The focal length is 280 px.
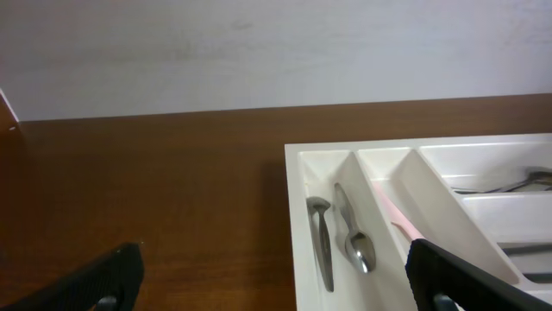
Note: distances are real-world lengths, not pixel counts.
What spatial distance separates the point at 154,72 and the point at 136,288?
0.554 m

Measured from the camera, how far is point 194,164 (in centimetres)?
44.5

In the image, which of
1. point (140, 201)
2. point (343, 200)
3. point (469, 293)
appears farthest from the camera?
point (140, 201)

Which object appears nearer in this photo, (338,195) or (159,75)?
(338,195)

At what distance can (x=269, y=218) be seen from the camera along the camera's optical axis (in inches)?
13.50

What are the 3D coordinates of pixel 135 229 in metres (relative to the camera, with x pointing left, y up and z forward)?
(0.170, -0.088, 0.336)

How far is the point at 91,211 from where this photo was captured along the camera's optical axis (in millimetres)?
365

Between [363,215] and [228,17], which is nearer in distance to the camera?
[363,215]

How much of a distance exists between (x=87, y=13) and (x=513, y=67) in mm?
860

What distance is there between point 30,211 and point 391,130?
1.866 ft

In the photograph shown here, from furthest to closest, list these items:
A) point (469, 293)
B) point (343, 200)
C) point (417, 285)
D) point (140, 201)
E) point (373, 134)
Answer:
point (373, 134) > point (140, 201) > point (343, 200) > point (417, 285) > point (469, 293)

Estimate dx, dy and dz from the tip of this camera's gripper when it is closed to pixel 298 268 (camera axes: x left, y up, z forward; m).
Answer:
(-0.019, -0.057, 0.131)

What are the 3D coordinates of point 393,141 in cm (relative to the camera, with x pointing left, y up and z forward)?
(-16.0, 2.0, 38.5)

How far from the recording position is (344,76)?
0.588m

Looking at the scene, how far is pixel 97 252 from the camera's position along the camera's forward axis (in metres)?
0.310

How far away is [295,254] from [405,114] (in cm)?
44.0

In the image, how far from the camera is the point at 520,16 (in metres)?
0.543

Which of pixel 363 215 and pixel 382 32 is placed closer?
pixel 363 215

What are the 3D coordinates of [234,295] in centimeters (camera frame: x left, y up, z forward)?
(4.0, -13.1, 26.1)

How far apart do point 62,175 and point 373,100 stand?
23.55 inches

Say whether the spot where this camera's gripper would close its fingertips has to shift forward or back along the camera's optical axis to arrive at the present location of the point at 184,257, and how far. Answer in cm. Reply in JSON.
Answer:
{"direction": "forward", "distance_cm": 20.4}

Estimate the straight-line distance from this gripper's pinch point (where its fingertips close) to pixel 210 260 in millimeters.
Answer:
225

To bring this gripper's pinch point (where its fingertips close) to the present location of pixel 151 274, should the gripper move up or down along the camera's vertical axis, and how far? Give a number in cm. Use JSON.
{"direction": "down", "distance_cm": 8.7}

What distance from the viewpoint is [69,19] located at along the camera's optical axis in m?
0.508

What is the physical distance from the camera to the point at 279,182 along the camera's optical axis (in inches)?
15.69

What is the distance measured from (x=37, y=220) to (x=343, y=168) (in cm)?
40.3

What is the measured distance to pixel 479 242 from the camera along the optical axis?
0.248 metres
